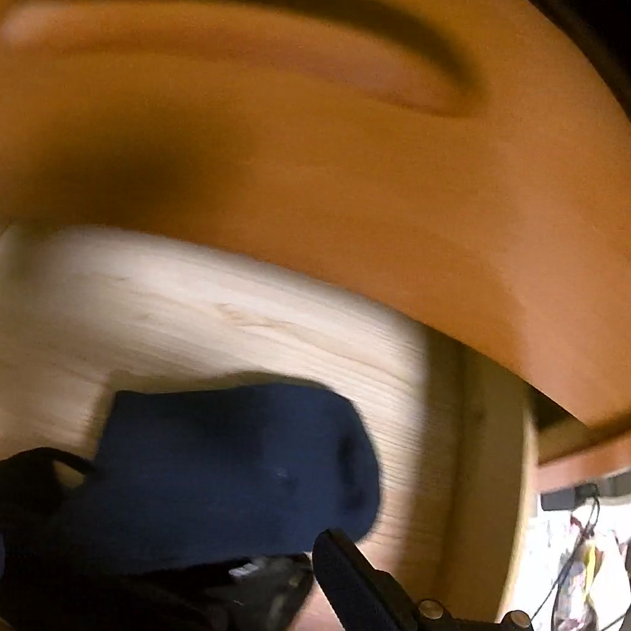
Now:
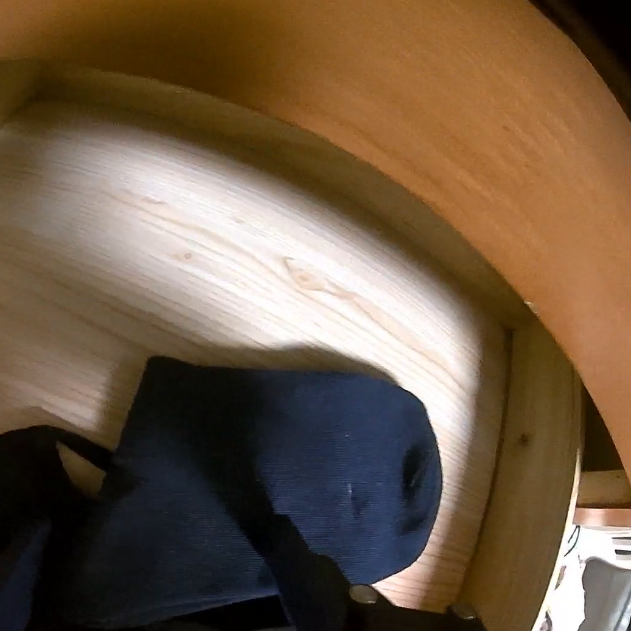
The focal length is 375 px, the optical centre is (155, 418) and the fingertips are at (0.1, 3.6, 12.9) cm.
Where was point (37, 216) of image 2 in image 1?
[32, 300]
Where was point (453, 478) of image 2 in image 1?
[405, 464]
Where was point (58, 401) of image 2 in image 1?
[53, 429]
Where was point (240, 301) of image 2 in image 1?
[187, 344]
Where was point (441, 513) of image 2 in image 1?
[393, 496]
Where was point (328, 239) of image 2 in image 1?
[260, 282]
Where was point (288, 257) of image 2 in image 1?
[224, 304]
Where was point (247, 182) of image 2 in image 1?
[190, 255]
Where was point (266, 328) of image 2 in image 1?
[209, 362]
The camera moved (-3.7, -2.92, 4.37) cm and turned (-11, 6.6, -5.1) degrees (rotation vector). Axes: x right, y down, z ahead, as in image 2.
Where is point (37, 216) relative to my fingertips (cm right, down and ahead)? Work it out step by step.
Same point in image 1: (32, 300)
Lens distortion: too large to triangulate
Estimated depth ≈ 14.3 cm
Right of the camera ≈ -5.3 cm
Down from the camera ≈ -9.0 cm
Offset = (right, down, depth) - fingertips = (-5.3, -9.0, 14.3) - (0.1, 3.6, 12.9) = (-5.4, -12.6, 1.4) cm
Between the fingers? no
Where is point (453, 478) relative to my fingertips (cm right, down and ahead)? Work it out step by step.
Same point in image 1: (405, 464)
Lens distortion: too large to triangulate
Estimated depth ≈ 14.7 cm
Right of the camera ≈ 15.4 cm
Down from the camera ≈ 3.1 cm
Offset = (right, down, depth) - fingertips = (15.4, 3.1, 14.7) - (0.1, 3.6, 12.9) = (15.3, -0.5, 1.8) cm
Between the fingers? no
